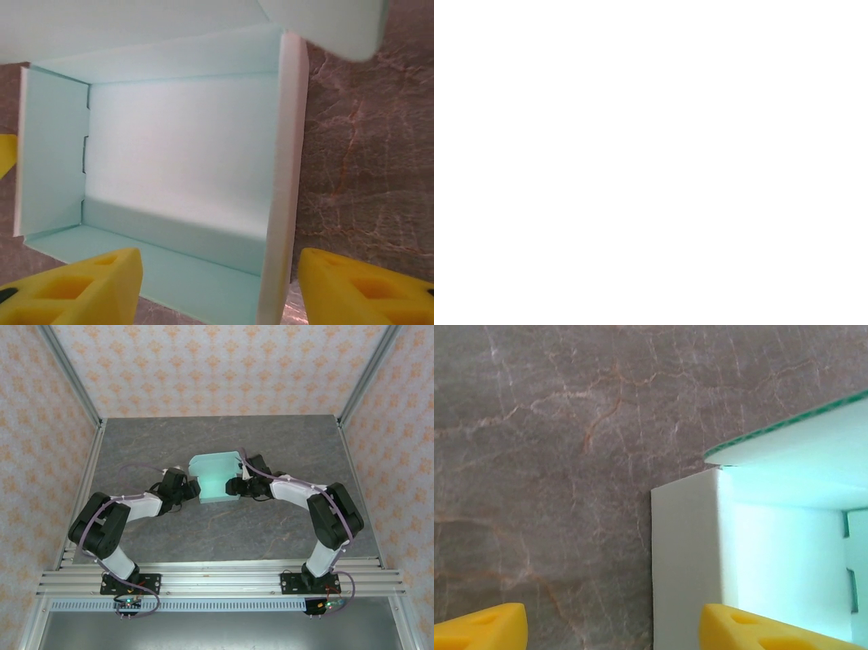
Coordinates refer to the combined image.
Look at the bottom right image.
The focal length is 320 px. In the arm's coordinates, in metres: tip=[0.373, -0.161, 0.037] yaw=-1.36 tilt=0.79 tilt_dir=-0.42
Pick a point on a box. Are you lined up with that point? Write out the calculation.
Box: at (776, 556)
Going straight down, the gripper lands at: (577, 606)
Offset right in the picture ~ 0.112 m
Offset up in the picture ~ 0.015 m
Picture right, in the arm's axes = (cos(yaw), sin(yaw)) = (cos(-1.36), sin(-1.36)) = (0.209, -0.978)
Picture up, in the arm's axes = (-sin(yaw), cos(yaw)) = (0.978, 0.209)
Move = offset right * picture right + offset up * picture up = 0.112 * (0.209, -0.978) + 0.015 * (0.978, 0.209) = (0.038, -0.106) m
Target = tip + move = (0.373, -0.161) + (0.038, -0.106) = (0.411, -0.267) m
Distance to move = sqrt(0.038**2 + (-0.106)**2) = 0.113 m
Lined up (within 0.02 m)? 0.113 >= 0.02, so no
